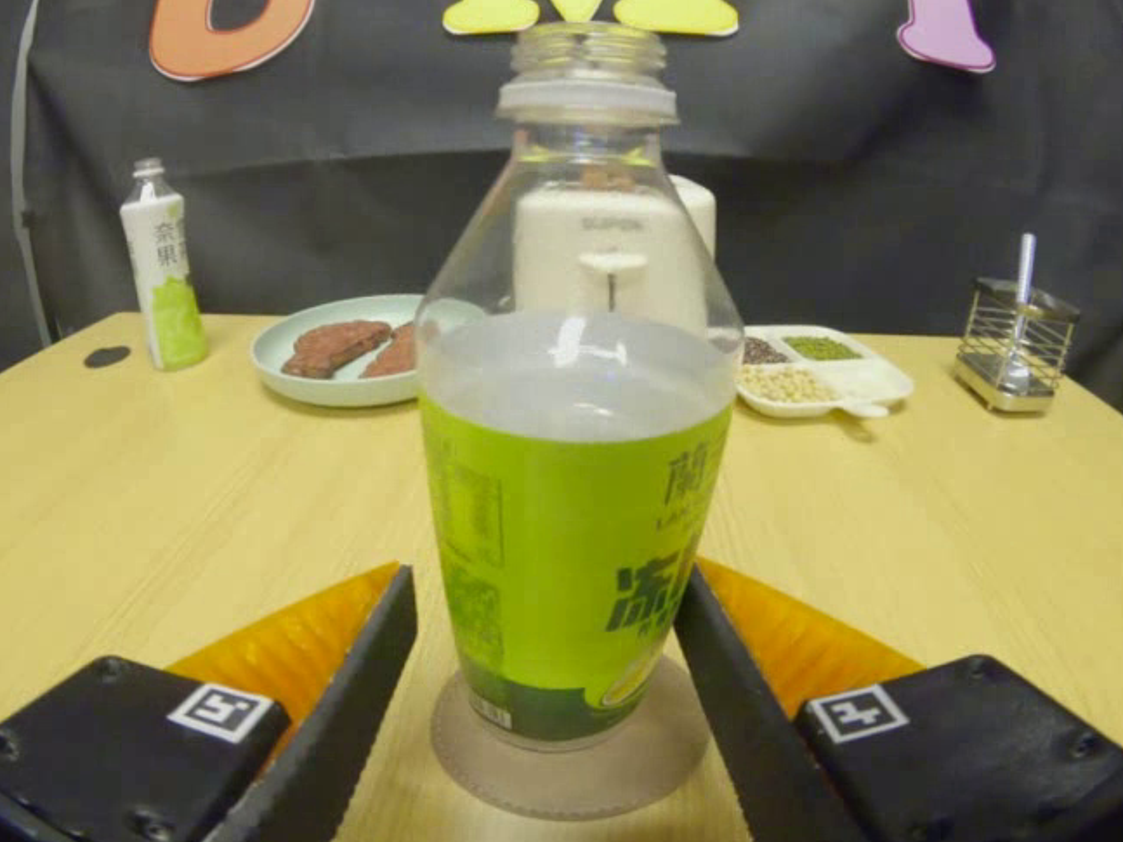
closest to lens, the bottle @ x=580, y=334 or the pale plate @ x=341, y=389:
the bottle
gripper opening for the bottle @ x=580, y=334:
56 millimeters
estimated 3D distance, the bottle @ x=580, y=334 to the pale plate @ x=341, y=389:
312 millimeters
